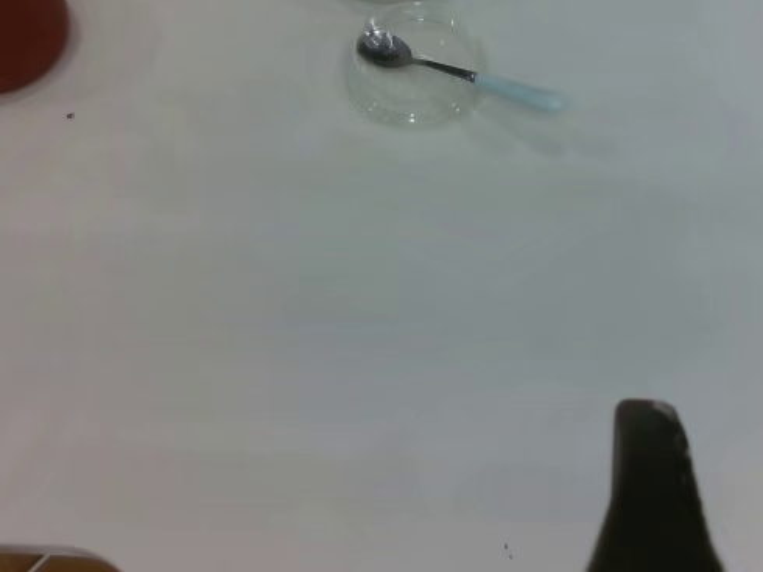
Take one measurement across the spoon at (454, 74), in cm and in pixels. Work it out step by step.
Actual span ≈ 12.7 cm
Edges: (360, 38), (554, 112)
Apparent span = √((554 − 360)² + (112 − 38)²) = 208 px
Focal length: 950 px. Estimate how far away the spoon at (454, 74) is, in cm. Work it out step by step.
Depth = focal length × actual span ÷ apparent span = 950 × 12.7 ÷ 208 = 58.0 cm
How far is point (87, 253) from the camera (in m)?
0.508
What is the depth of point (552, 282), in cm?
50.8
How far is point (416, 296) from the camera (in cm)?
50.2
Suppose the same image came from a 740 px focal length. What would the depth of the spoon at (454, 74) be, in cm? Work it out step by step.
Depth = focal length × actual span ÷ apparent span = 740 × 12.7 ÷ 208 = 45.2 cm
